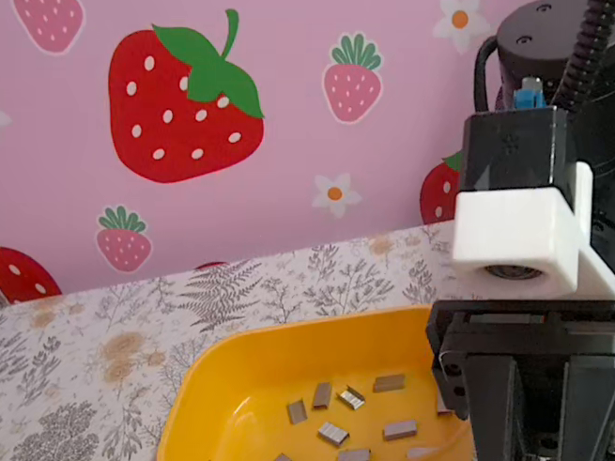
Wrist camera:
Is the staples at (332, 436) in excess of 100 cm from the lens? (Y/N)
N.
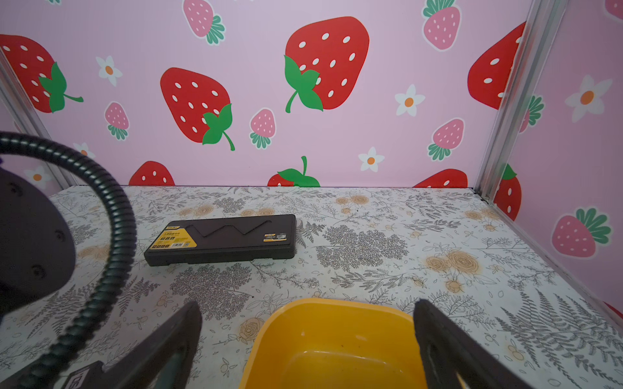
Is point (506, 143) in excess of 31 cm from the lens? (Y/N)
Y.
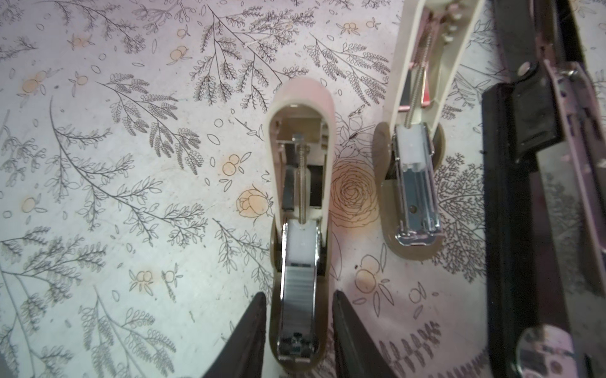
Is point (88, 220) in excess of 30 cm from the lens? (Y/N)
N.
